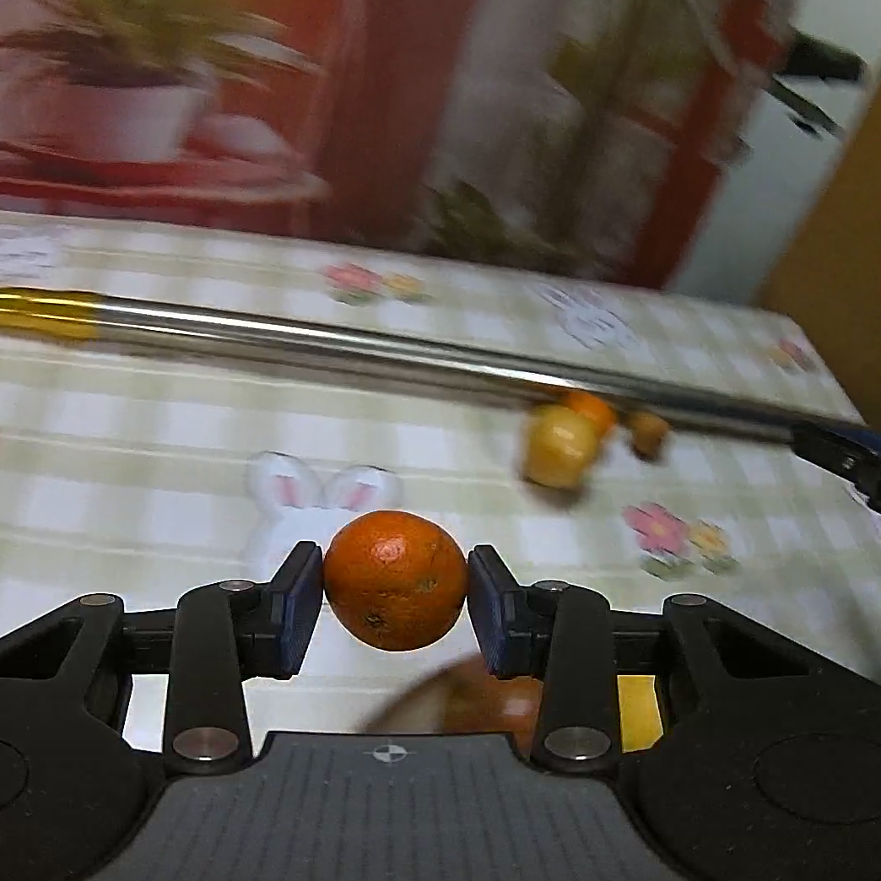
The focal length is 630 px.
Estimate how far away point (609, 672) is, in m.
0.075
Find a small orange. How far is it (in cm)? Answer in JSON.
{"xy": [396, 577], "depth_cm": 13.7}
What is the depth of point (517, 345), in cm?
44.7
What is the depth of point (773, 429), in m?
0.426
